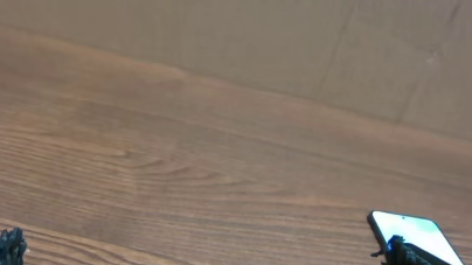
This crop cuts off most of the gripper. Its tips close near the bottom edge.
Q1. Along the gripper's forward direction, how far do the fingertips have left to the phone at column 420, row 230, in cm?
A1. about 23.2 centimeters

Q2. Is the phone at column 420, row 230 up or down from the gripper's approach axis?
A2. down

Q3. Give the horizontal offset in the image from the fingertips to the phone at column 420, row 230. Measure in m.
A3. right 0.219 meters

